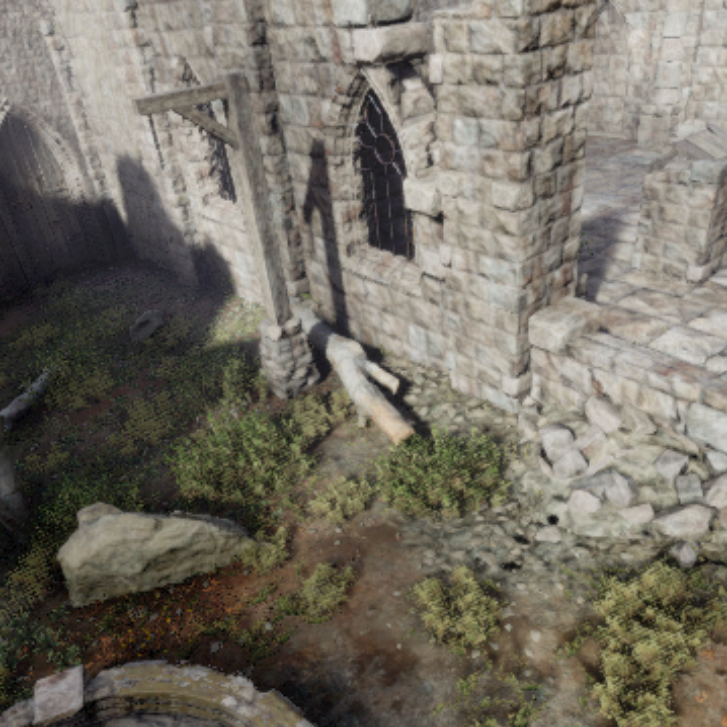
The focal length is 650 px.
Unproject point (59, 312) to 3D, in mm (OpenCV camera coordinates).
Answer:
(-7547, -1221, 16709)

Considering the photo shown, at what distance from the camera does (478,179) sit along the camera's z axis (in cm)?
801

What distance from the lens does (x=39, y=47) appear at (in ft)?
58.1

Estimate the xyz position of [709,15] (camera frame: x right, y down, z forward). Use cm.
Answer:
(979, -976, 1827)

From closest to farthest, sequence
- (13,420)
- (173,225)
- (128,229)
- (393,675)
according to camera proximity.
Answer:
(393,675) → (13,420) → (173,225) → (128,229)

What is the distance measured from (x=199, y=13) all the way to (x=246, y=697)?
11404 mm

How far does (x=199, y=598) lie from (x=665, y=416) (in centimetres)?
574

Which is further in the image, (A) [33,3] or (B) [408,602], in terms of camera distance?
(A) [33,3]

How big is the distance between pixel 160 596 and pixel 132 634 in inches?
21.9

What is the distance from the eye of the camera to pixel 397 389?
9.84 m

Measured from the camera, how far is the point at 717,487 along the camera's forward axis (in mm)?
6671

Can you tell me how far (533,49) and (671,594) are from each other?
5.71m

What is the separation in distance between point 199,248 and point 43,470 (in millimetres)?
7674

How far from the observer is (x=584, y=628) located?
18.9 feet

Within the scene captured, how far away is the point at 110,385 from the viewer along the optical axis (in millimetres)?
12007

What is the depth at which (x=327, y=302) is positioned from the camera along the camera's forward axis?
41.2ft

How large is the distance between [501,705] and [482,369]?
4.93 m

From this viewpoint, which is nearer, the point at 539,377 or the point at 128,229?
the point at 539,377

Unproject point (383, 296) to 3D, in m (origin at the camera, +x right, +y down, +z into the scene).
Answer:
(0.37, -1.11, 11.06)

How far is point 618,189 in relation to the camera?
16897 mm

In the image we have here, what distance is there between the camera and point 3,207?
1801cm

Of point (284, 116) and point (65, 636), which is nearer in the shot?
point (65, 636)

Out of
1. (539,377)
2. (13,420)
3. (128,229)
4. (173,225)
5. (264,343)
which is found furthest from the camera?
(128,229)
